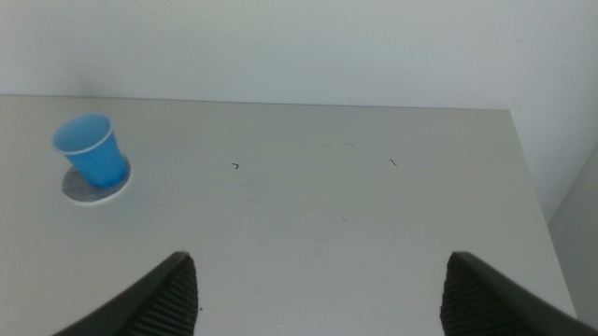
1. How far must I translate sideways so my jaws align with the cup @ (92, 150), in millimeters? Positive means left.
244
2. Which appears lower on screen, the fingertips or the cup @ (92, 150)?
the fingertips
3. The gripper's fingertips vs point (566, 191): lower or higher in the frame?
lower
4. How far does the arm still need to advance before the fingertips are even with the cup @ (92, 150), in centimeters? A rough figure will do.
36
